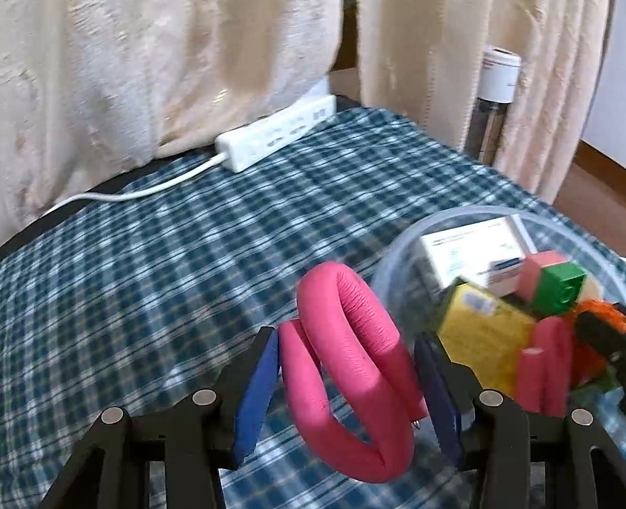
Relative to the camera, the spot at pixel (465,39) sits at a depth of 38.0 centimeters.
Seen from the camera, the spot at pixel (154,68) lies at a depth of 29.0 centimeters.
The spot at pixel (154,68) and the spot at pixel (482,315) sit about 38.8 centimeters from each other.
